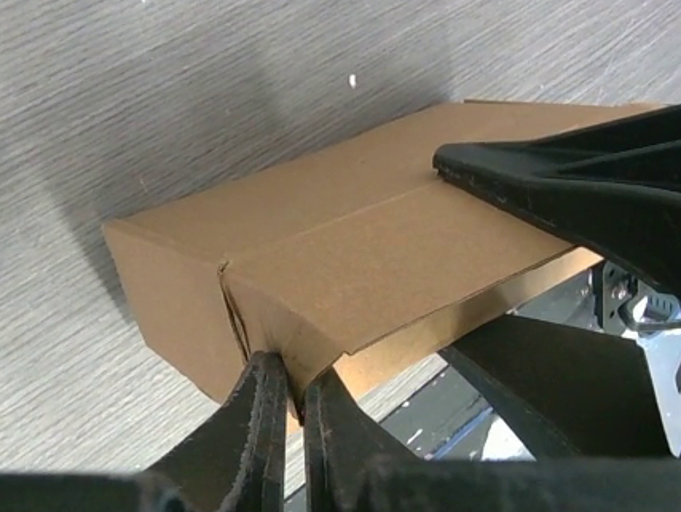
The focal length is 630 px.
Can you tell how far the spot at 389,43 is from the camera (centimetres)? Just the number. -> 27.9
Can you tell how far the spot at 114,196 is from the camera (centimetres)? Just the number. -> 22.3
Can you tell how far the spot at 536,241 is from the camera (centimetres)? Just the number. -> 15.5
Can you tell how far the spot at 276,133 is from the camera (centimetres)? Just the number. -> 25.8
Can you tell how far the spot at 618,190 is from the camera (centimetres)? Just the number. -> 14.1
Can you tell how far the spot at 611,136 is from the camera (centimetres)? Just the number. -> 18.3
